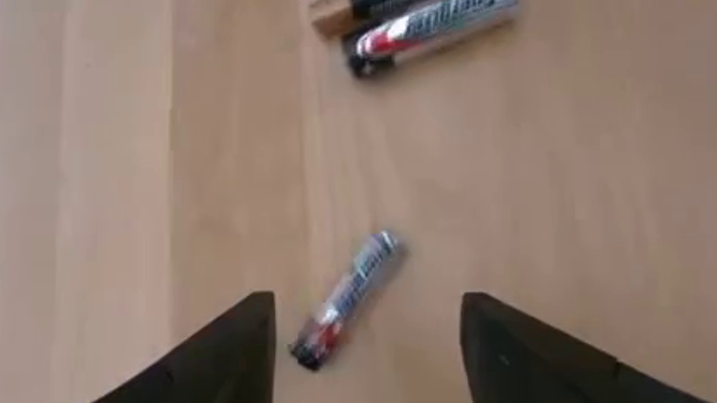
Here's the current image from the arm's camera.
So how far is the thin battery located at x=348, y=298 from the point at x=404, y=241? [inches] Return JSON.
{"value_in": 0.9}

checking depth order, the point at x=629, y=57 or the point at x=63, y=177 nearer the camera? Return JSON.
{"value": "point at x=629, y=57"}

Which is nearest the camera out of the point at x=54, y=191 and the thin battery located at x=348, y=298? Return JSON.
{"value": "thin battery located at x=348, y=298"}

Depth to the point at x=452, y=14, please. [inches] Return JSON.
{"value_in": 6.2}

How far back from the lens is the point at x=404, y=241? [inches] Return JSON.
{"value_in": 6.1}

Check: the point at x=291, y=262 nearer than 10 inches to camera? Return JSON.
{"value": true}

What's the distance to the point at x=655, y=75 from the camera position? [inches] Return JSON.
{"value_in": 5.8}

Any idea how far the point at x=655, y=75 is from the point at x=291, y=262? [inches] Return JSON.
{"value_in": 4.3}

